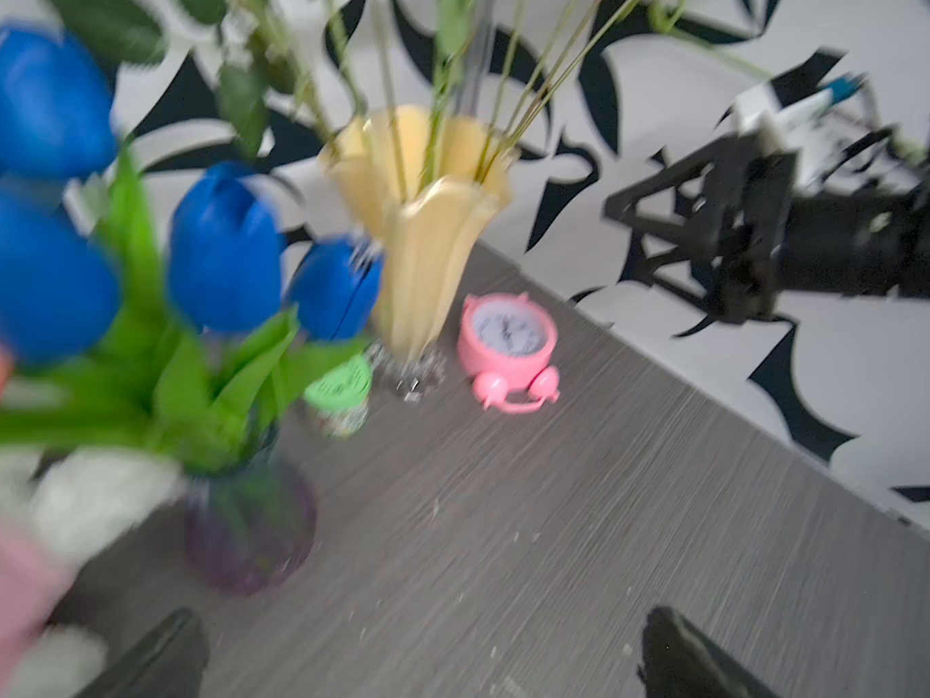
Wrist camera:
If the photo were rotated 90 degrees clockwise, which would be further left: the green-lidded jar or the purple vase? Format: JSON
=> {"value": "the purple vase"}
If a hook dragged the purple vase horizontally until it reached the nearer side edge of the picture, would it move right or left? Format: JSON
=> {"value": "left"}
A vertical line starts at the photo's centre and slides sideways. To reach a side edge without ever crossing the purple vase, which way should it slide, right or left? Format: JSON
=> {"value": "right"}
